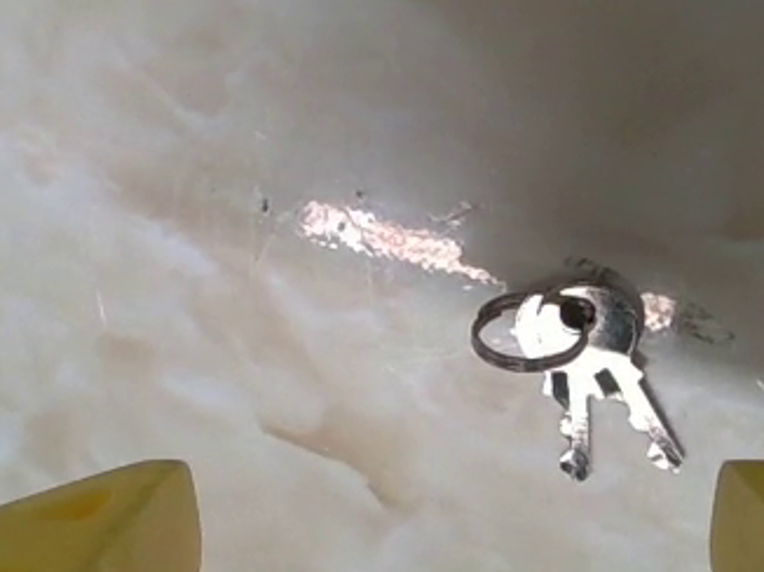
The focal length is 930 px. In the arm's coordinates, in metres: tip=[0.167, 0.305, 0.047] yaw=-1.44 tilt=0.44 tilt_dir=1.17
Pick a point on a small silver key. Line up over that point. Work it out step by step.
Small silver key: at (603, 371)
Going straight down, the gripper lands at: (560, 349)
Offset right in the picture ≈ 0.007 m
Offset up in the picture ≈ -0.003 m
Picture right, in the arm's axes = (cos(yaw), sin(yaw)) = (cos(-1.44), sin(-1.44)) = (0.130, -0.991)
Picture up, in the arm's axes = (-sin(yaw), cos(yaw)) = (0.991, 0.130)
Move = offset right * picture right + offset up * picture up = 0.007 * (0.130, -0.991) + (-0.003) * (0.991, 0.130) = (-0.002, -0.007) m
Target = tip + move = (0.167, 0.305) + (-0.002, -0.007) = (0.165, 0.298) m
Distance to move = sqrt((-0.002)^2 + (-0.007)^2) = 0.007 m
Lined up already (within 0.02 m)? 0.007 < 0.02, so yes
